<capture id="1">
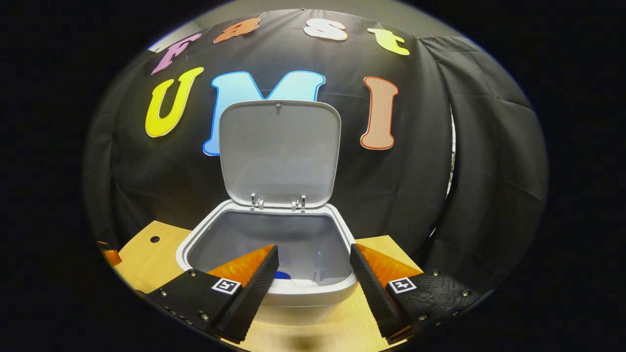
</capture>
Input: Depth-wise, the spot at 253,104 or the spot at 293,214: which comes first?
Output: spot at 253,104
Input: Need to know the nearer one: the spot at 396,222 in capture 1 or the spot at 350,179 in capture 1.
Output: spot at 350,179 in capture 1
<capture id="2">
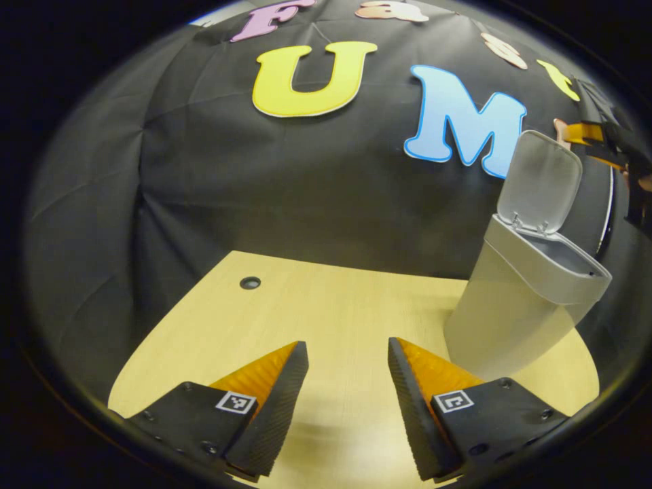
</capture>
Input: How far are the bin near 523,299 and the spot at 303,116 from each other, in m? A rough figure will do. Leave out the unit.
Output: 0.62
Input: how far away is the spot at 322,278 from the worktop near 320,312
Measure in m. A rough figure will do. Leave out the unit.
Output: 0.14
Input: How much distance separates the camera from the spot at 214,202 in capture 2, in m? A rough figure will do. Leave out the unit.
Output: 0.61
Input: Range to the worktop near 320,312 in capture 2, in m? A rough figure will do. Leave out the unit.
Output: 0.46
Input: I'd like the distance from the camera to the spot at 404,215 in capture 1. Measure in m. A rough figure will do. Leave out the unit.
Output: 0.56
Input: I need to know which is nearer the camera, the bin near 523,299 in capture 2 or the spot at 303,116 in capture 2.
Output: bin near 523,299 in capture 2
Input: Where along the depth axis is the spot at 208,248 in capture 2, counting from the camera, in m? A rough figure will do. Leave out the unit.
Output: 0.69
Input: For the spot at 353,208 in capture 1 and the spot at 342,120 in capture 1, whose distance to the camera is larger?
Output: spot at 353,208 in capture 1
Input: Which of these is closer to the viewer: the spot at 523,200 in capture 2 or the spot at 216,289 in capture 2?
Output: spot at 523,200 in capture 2
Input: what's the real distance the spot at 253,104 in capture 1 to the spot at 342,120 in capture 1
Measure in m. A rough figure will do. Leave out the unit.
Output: 0.30
